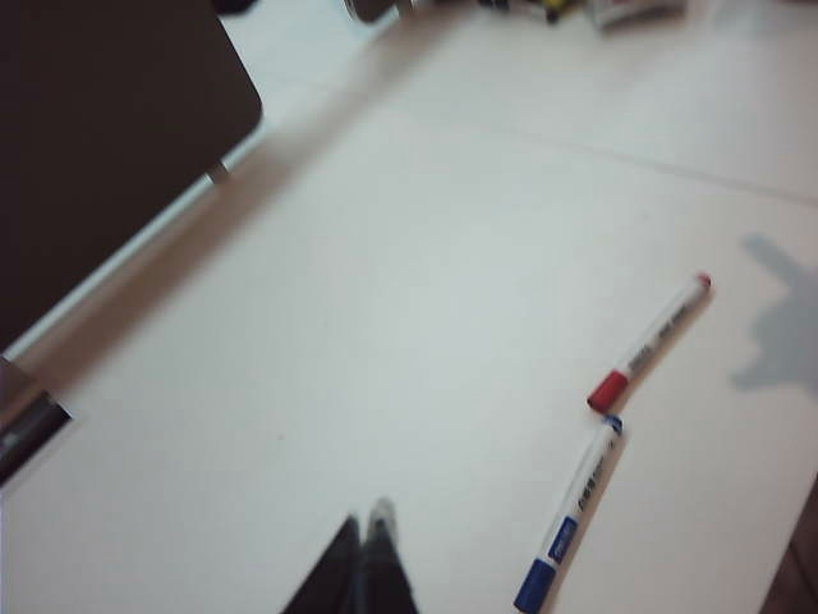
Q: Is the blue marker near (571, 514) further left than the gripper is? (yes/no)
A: no
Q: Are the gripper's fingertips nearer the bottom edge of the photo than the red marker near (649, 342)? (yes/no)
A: yes
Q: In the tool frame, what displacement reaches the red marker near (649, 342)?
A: 18.2 cm to the right / 15.9 cm down / 31.5 cm forward
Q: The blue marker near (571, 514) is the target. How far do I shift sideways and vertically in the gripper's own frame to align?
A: 10.7 cm to the right / 22.5 cm down
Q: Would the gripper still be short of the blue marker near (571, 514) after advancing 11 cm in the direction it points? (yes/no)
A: yes
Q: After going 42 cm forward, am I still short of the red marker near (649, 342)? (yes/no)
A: no
